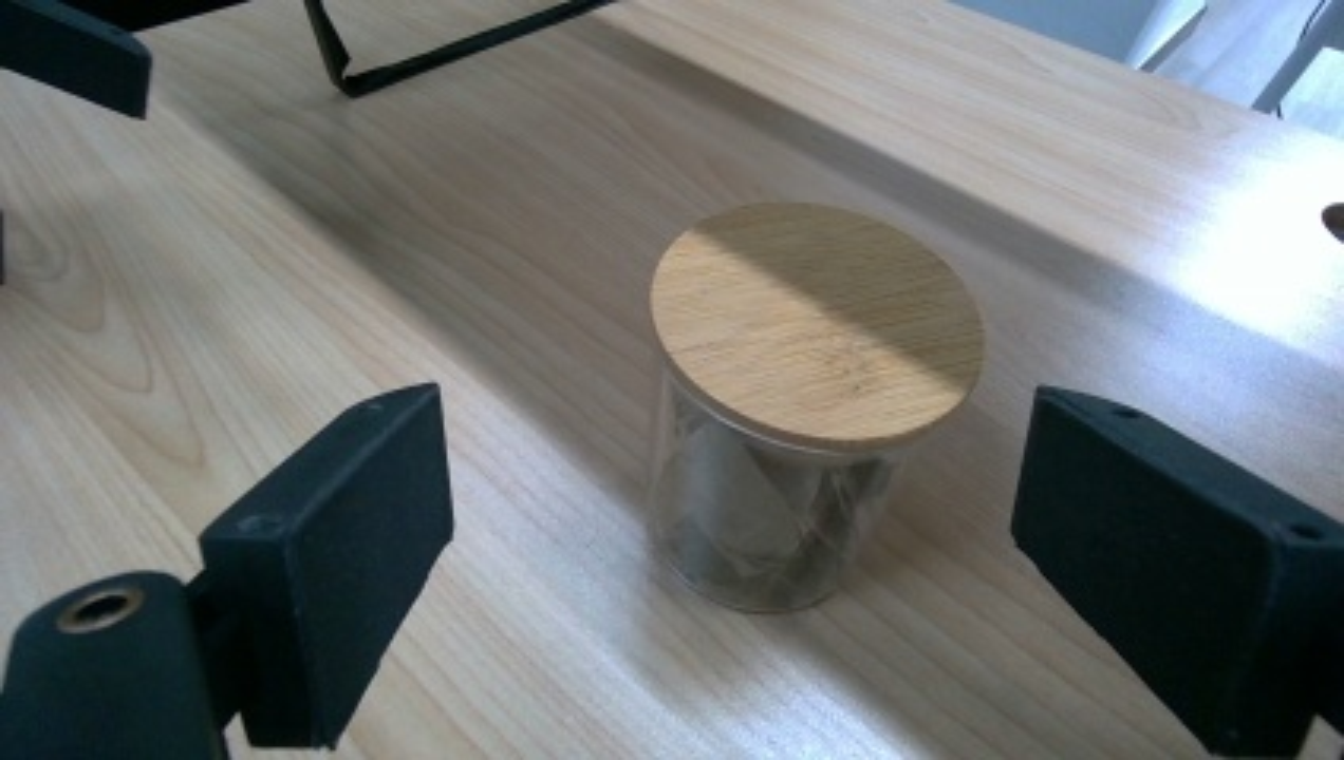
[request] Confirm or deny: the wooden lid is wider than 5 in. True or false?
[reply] false
